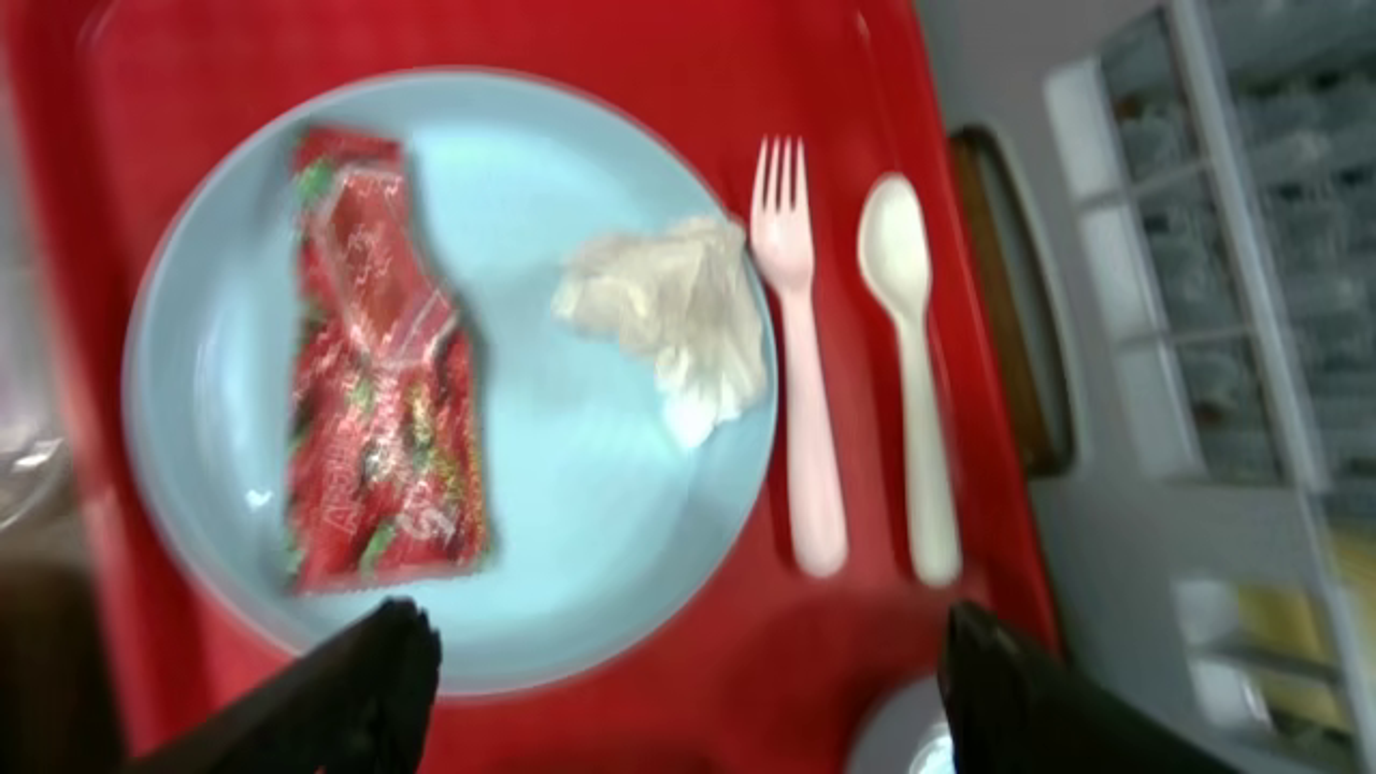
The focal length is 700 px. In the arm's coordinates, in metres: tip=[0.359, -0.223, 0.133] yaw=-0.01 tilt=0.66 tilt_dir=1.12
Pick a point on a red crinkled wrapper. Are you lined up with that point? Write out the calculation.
Red crinkled wrapper: at (383, 471)
Where the gripper would land, going straight down: (551, 545)
Gap right in the picture ~ -0.050 m
Gap up in the picture ~ 0.022 m
Picture right, in the arm's axes = (cos(yaw), sin(yaw)) = (cos(-0.01), sin(-0.01)) = (1.000, -0.010)
Picture up, in the arm's axes = (-sin(yaw), cos(yaw)) = (0.010, 1.000)
Move = gap right * picture right + gap up * picture up = -0.050 * (1.000, -0.010) + 0.022 * (0.010, 1.000) = (-0.050, 0.022) m
New position = tip + move = (0.359, -0.223) + (-0.050, 0.022) = (0.309, -0.201) m
Length of the move = sqrt((-0.050)**2 + 0.022**2) = 0.055 m
Lined up (within 0.02 m)? 0.055 >= 0.02, so no
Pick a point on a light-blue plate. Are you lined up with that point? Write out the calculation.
Light-blue plate: at (618, 508)
Where the gripper would land, going straight down: (551, 545)
Gap right in the picture ~ 0.022 m
Gap up in the picture ~ 0.012 m
Picture right, in the arm's axes = (cos(yaw), sin(yaw)) = (cos(-0.01), sin(-0.01)) = (1.000, -0.010)
Picture up, in the arm's axes = (-sin(yaw), cos(yaw)) = (0.010, 1.000)
Move = gap right * picture right + gap up * picture up = 0.022 * (1.000, -0.010) + 0.012 * (0.010, 1.000) = (0.022, 0.012) m
New position = tip + move = (0.359, -0.223) + (0.022, 0.012) = (0.381, -0.211) m
Length of the move = sqrt(0.022**2 + 0.012**2) = 0.025 m
Lined up (within 0.02 m)? 0.025 >= 0.02, so no
